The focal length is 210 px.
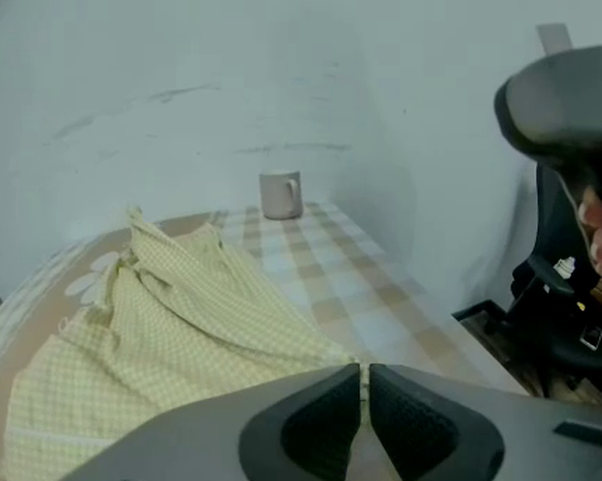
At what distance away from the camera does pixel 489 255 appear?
764 millimetres

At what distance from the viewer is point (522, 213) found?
70.2 centimetres

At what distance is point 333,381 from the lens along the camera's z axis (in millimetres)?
82

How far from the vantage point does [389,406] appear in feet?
0.235

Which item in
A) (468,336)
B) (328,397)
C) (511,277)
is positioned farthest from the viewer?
(511,277)

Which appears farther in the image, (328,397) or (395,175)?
(395,175)

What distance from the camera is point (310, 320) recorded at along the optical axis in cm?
18.4

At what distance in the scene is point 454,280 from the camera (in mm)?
781

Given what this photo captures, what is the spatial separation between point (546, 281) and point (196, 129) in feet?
3.382

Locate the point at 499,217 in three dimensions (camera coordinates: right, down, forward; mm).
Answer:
(873, -133, 686)

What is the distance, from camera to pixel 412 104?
48.6 centimetres

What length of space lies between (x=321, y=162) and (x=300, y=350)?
476mm

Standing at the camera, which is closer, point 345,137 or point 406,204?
point 345,137

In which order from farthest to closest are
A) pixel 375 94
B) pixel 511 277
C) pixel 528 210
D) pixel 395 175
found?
pixel 511 277 > pixel 528 210 > pixel 395 175 > pixel 375 94

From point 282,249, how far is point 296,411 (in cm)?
26.9

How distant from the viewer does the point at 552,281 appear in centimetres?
32.8

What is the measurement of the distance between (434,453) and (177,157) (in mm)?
608

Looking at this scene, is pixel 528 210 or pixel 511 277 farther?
pixel 511 277

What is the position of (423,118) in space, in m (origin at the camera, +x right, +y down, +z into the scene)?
(0.329, -0.369, 0.504)

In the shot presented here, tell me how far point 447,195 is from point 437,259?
26.5 cm

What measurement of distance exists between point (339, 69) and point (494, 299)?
1.446m

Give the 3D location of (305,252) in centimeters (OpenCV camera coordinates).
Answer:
(0.7, 1.7, 30.7)

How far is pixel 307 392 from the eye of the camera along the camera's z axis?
72 millimetres
